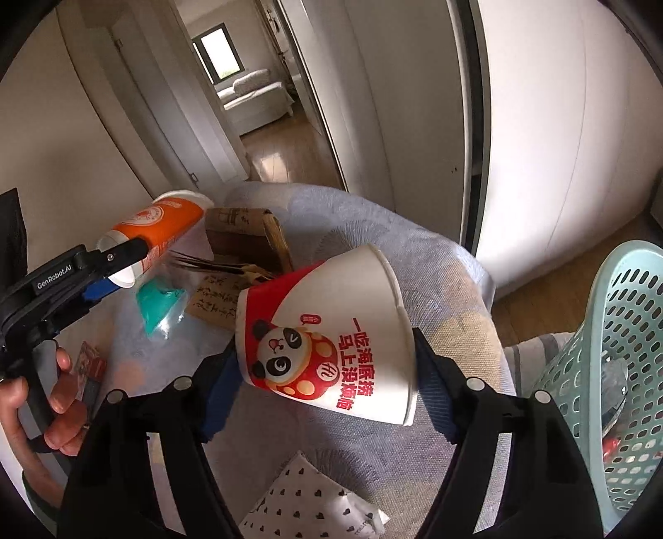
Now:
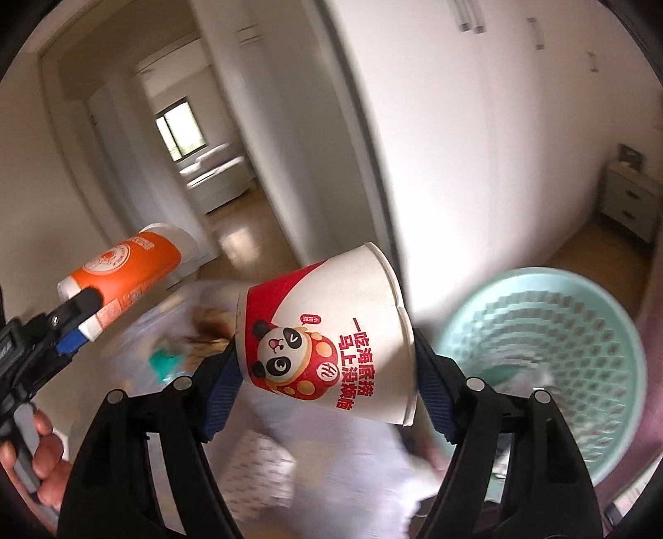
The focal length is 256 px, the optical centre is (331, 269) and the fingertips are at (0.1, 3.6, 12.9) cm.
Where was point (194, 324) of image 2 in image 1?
[210, 243]
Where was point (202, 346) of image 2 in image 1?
[215, 275]
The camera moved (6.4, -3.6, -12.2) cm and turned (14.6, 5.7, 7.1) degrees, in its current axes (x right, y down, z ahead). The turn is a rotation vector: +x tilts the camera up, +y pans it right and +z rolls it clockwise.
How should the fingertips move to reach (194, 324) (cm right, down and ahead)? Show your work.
Same point in image 1: (210, 243)
Lens distortion: too large to triangulate
Depth ~ 28.4 cm
Right of the camera ~ -17.2 cm
Down from the camera ~ 7.0 cm
Offset = (right, down, depth) - fingertips = (-17.2, 7.0, 28.4) - (0.1, 3.6, 12.9) = (-17.3, 3.4, 15.5) cm
Between the fingers? no
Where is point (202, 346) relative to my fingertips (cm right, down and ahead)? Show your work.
Same point in image 1: (215, 275)
Lens distortion: too large to triangulate
Depth ~ 27.1 cm
Right of the camera ~ -15.7 cm
Down from the camera ~ 9.3 cm
Offset = (right, down, depth) - fingertips = (-15.7, 9.3, 27.1) - (0.1, 3.6, 12.9) = (-15.8, 5.7, 14.2) cm
Between the fingers? no
